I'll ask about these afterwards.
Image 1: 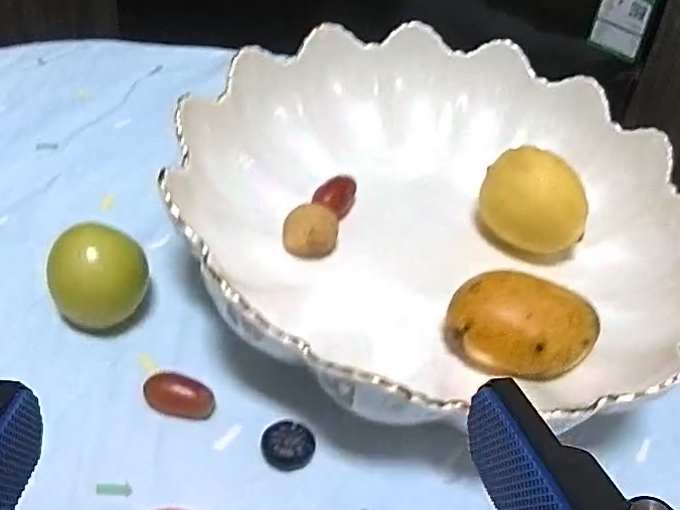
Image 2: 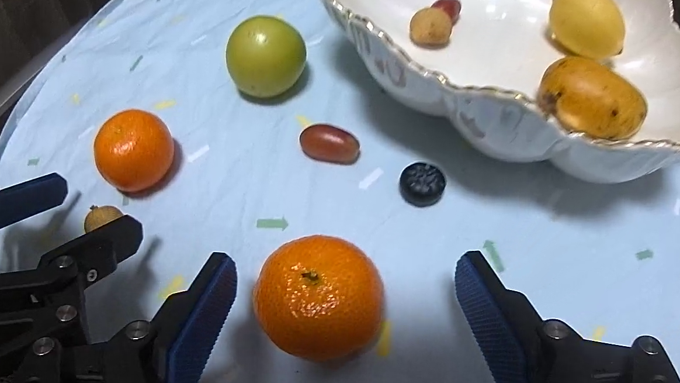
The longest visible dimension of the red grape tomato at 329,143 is 3 cm.
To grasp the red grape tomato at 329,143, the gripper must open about 2 cm.
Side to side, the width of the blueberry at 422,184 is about 2 cm.
